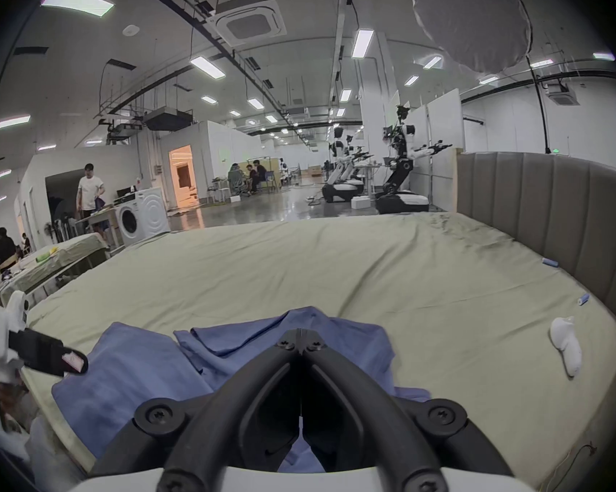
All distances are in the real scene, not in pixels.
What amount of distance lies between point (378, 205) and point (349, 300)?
7.791 ft

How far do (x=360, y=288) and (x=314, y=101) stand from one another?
883.5cm

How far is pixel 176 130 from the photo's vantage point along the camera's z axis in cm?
590.7

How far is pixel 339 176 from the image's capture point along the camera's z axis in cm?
422.5

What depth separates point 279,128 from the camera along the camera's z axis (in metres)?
7.01

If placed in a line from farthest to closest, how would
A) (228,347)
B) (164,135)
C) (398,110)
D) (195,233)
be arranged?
(164,135)
(398,110)
(195,233)
(228,347)

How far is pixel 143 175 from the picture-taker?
5.75 metres

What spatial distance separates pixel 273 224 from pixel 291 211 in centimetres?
287.7

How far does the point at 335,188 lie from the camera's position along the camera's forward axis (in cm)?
400.9

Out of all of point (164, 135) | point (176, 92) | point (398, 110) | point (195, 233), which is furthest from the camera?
point (164, 135)

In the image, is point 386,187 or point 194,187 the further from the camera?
point 194,187

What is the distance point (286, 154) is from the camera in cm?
737.9

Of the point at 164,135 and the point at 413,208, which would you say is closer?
the point at 413,208

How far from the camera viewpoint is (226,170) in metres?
7.04

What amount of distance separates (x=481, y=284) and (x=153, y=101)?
9.22 m

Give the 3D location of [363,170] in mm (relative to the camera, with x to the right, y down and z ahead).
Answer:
(1298, -1753, 4468)

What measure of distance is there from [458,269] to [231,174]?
23.212ft

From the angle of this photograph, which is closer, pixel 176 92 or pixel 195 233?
pixel 195 233

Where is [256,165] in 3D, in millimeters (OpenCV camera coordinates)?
(-1833, -2893, 6845)

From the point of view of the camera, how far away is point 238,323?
1.087 feet

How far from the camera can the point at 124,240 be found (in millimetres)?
2233

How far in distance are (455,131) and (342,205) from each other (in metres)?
2.38

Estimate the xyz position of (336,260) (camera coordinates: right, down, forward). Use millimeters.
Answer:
(80, 41, 577)
